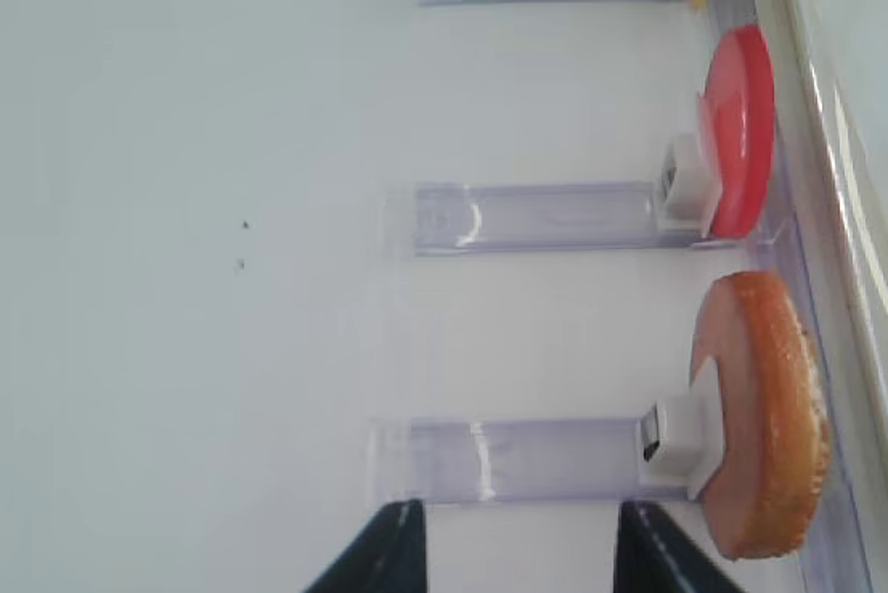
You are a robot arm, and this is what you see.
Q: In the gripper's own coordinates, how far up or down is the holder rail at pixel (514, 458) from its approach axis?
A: Down 8.4cm.
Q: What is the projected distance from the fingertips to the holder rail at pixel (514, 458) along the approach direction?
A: 17.4cm.
